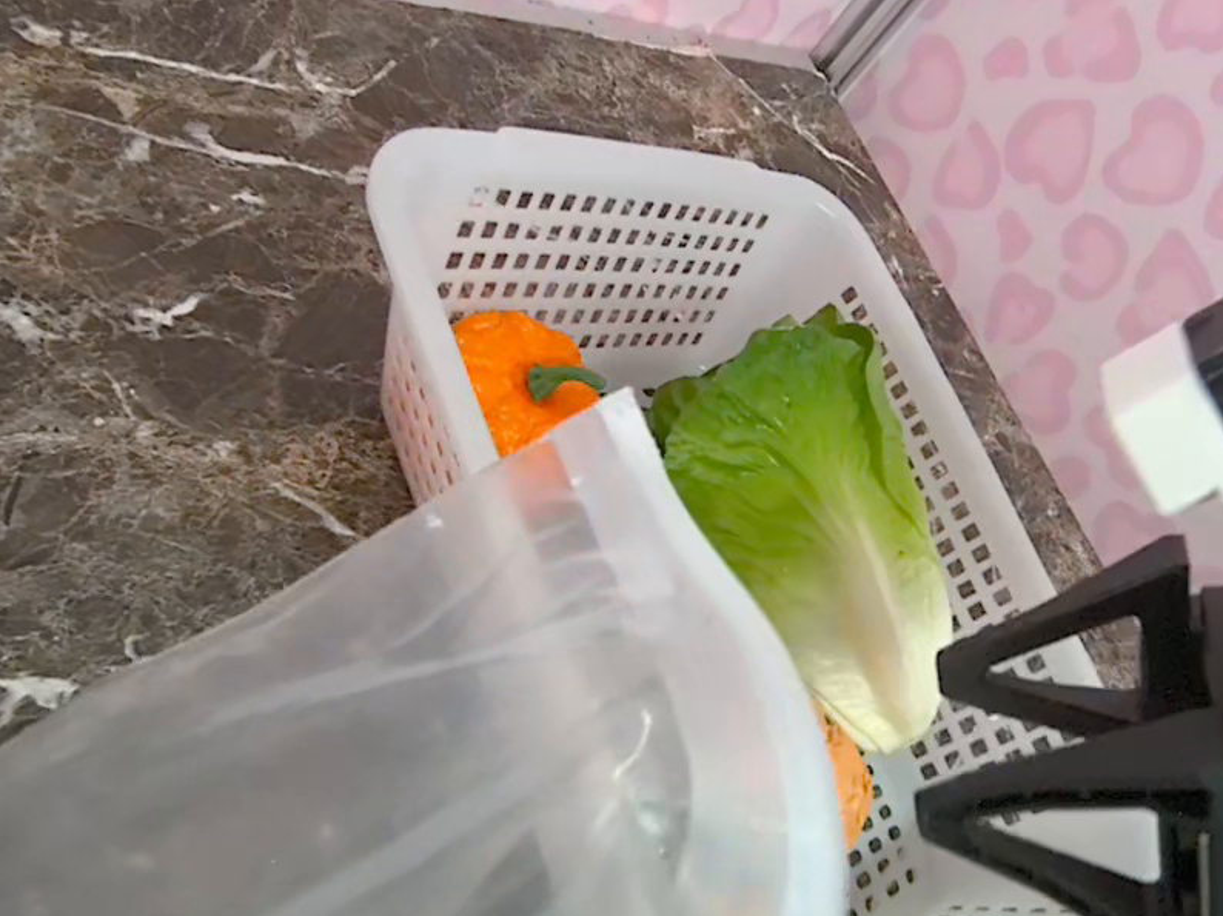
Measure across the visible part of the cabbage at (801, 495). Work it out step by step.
True size: about 17.2 cm
Opposite edges: (750, 341), (886, 750)
Apparent size = sqrt((886 - 750)^2 + (750 - 341)^2) = 431 px
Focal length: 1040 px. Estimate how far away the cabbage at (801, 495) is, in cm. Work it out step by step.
Distance from the camera = focal length * true size / apparent size = 1040 * 17.2 / 431 = 41.5 cm
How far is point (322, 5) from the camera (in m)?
0.513
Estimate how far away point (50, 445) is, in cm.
34.1
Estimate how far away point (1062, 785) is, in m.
0.242
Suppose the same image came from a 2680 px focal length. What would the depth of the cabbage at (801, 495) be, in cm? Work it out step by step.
Distance from the camera = focal length * true size / apparent size = 2680 * 17.2 / 431 = 107.0 cm
